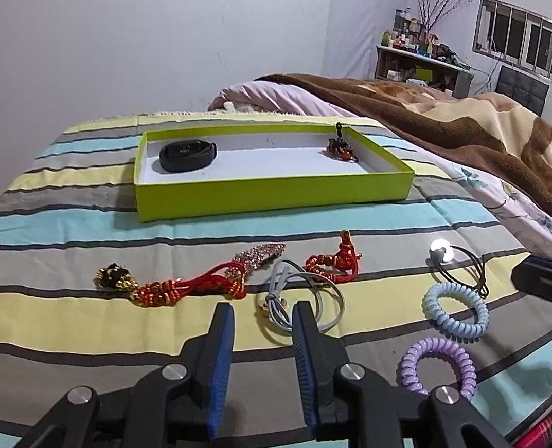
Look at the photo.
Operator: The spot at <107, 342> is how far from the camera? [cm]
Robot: 15.3 centimetres.
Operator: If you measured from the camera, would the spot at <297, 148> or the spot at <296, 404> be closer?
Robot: The spot at <296, 404>.
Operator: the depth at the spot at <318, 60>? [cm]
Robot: 183.1 centimetres.
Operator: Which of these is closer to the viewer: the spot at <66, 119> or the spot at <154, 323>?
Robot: The spot at <154, 323>.
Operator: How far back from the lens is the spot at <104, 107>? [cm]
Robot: 112.2 centimetres.
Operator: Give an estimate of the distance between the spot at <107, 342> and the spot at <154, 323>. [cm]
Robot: 3.1 centimetres.
